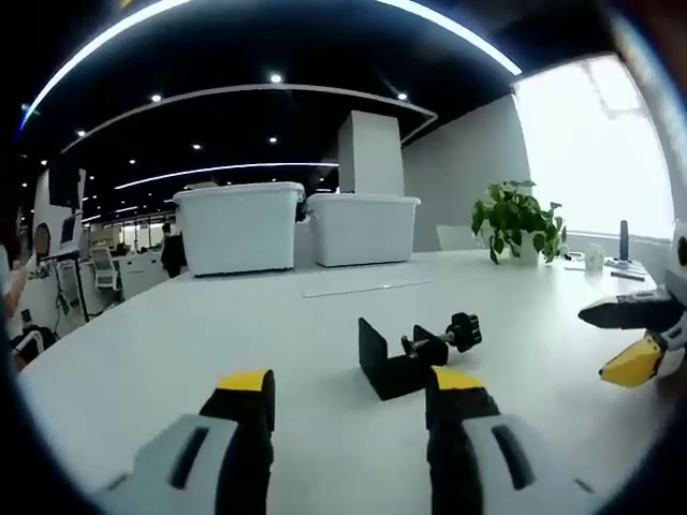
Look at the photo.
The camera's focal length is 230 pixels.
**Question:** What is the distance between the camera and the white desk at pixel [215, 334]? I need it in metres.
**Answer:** 0.239

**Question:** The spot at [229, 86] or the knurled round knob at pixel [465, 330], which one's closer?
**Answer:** knurled round knob at pixel [465, 330]

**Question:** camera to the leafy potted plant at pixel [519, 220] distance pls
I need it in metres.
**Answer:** 0.627

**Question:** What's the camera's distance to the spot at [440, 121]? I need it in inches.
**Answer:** 118.4

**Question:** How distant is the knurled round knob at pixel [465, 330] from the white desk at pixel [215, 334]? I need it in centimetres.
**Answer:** 27.9

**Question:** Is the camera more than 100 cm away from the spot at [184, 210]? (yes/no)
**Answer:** No.

